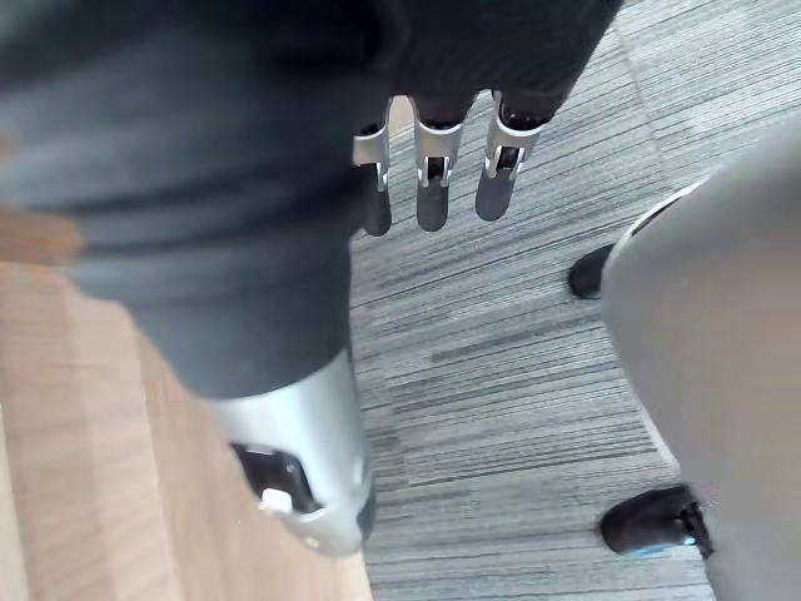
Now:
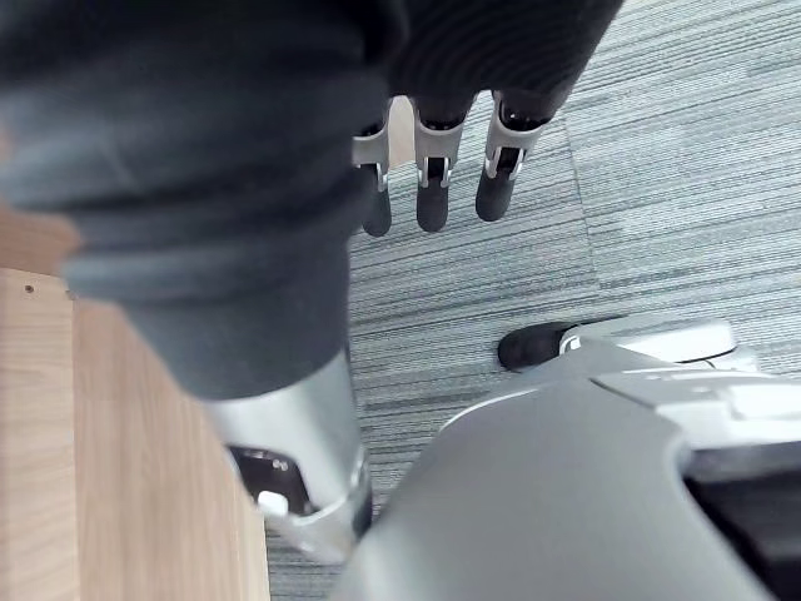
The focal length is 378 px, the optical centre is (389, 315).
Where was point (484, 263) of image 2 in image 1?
[542, 190]
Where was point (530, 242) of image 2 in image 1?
[590, 158]
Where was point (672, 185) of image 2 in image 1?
[742, 72]
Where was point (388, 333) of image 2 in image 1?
[446, 280]
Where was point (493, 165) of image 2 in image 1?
on the gripper
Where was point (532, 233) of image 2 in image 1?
[592, 148]
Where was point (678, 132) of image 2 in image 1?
[741, 14]
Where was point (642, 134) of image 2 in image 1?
[702, 22]
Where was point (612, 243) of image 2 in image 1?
[683, 144]
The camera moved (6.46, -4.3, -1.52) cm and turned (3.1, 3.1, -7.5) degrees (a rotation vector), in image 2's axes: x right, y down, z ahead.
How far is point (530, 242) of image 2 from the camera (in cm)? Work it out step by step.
In image 1: (590, 158)
Lens distortion: small
Without the rotation = (590, 158) rotated by (-3.1, -3.1, 7.5) degrees = (578, 210)
Shift in x = 578 - 530 = 48 px
Pixels from centre = 578 - 389 = 189 px
Depth = (focal length × move right - pixels from centre × move ahead) / shift = (378 × 6.46 - 189 × (-1.52)) / 48 = (2441.88 - (-287.28)) / 48 = 2729.16 / 48 = 56.9 cm
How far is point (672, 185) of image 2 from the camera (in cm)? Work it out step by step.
In image 1: (742, 72)
Lens distortion: too large to triangulate
Depth ≈ 51.9 cm
